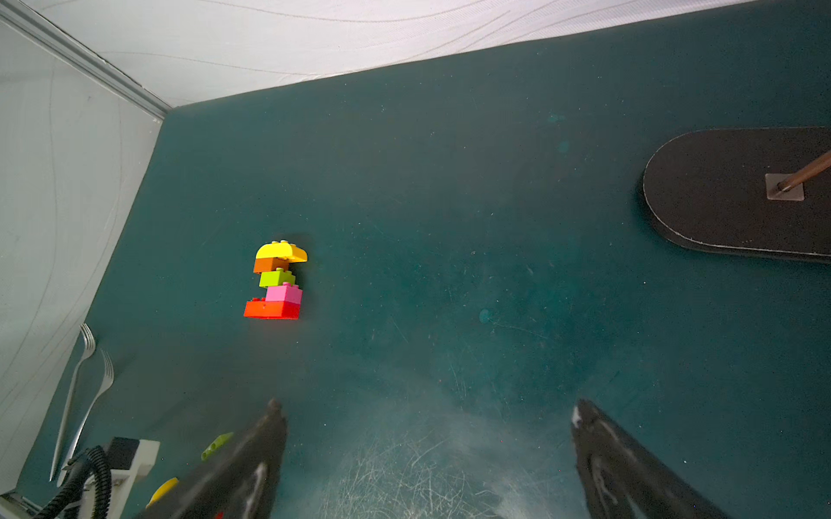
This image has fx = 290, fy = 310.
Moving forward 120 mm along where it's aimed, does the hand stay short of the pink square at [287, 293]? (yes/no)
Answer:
yes
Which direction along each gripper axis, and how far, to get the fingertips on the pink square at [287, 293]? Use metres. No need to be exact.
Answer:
left 0.18, down 0.13 and forward 0.27
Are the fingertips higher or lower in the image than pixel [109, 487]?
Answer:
higher
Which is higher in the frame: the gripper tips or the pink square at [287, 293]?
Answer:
the pink square at [287, 293]
